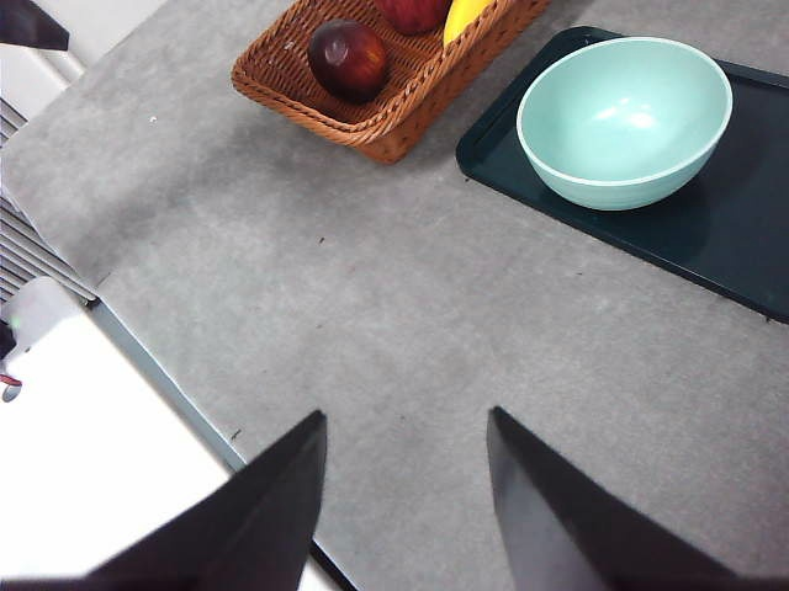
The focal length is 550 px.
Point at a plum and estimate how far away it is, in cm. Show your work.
Position in the image: (349, 59)
Opposite edges: (317, 28), (379, 90)
Span in the image = sqrt((379 - 317)^2 + (90 - 28)^2) = 88 px
Physical span: about 7.0 cm
Distance from the camera = focal length * physical span / span in the image = 550 * 7.0 / 88 = 43.8 cm
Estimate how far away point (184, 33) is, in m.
0.679
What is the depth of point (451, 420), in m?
0.332
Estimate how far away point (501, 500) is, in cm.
10.8
